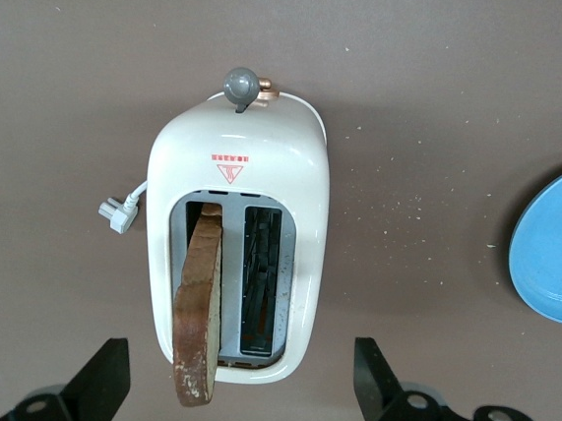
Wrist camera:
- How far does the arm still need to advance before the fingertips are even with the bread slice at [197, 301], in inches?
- ~2.1 in.
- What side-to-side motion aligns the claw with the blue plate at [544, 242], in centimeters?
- Right 30.8 cm.
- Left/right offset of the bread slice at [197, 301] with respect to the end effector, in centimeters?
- Left 3.0 cm.
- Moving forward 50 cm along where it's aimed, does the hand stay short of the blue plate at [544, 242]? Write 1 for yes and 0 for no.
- 0
